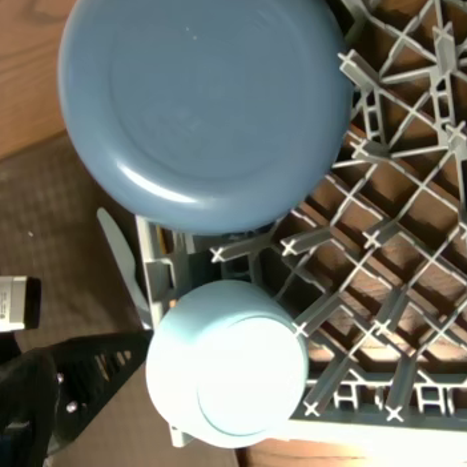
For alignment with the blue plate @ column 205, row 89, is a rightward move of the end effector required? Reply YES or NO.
NO

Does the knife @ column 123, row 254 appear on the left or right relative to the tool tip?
left

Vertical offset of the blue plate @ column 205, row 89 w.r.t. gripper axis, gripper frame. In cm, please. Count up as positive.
+3.9

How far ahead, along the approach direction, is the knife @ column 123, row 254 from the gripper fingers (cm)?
31.2

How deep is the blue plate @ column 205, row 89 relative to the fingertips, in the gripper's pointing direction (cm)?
18.6

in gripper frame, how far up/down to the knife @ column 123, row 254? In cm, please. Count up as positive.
-13.7

